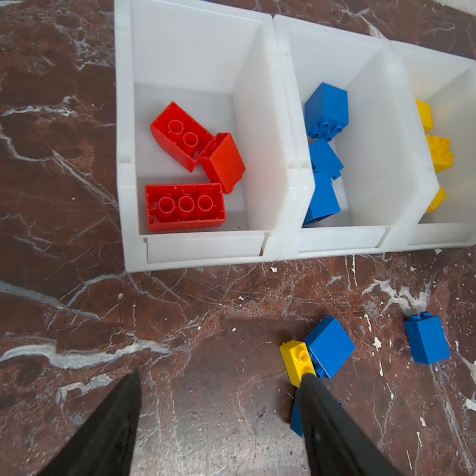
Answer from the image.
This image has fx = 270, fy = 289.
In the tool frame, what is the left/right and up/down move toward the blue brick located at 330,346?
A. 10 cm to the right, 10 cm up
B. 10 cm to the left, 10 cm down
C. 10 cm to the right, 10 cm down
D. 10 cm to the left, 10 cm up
C. 10 cm to the right, 10 cm down
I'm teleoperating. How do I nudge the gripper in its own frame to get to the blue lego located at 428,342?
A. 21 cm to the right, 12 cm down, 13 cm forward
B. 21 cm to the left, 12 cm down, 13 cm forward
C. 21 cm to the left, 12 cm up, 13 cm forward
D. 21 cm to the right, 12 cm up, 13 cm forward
A. 21 cm to the right, 12 cm down, 13 cm forward
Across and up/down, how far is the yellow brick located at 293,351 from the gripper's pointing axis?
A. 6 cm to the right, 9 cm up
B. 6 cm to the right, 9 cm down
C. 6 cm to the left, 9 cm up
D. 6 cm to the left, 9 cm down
B. 6 cm to the right, 9 cm down
